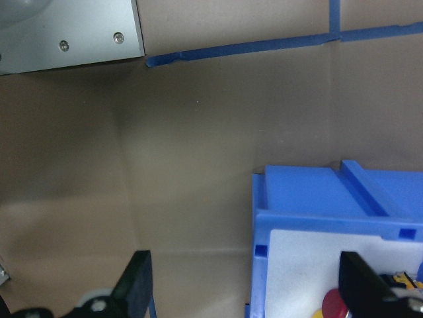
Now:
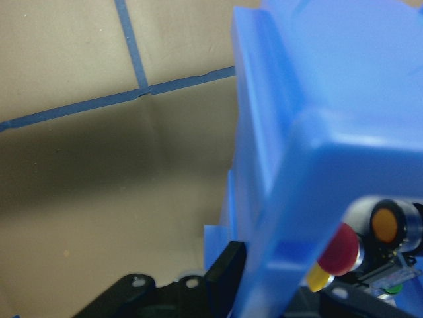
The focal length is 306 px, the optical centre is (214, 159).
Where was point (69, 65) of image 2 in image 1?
out of view
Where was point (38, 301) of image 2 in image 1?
[167, 240]
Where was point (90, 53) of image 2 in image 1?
out of view
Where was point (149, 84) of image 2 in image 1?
[341, 29]
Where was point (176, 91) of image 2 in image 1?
[370, 40]
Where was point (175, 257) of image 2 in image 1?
hidden
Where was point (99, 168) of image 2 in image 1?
[262, 116]
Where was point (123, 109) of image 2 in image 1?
[304, 54]
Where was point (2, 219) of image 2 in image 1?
[152, 154]
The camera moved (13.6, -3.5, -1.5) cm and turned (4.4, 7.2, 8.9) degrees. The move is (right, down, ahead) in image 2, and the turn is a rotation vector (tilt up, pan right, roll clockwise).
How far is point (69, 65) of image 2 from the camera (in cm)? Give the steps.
In image 1: out of view, so can't triangulate
Depth by eye ≈ 32.2 cm
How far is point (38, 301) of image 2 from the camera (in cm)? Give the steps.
In image 1: (167, 240)
Lens distortion: small
Without the rotation = (167, 240) rotated by (-4.4, -7.2, -8.9) degrees = (141, 278)
Disparity in x = 141 − 38 = 103 px
Pixels from centre = 141 − 214 = -73 px
Depth = (focal length × move right − pixels from centre × move ahead) / disparity = (306 × 13.6 − (-73) × (-1.5)) / 103 = (4161.6 − 109.5) / 103 = 4052.1 / 103 = 39.3 cm
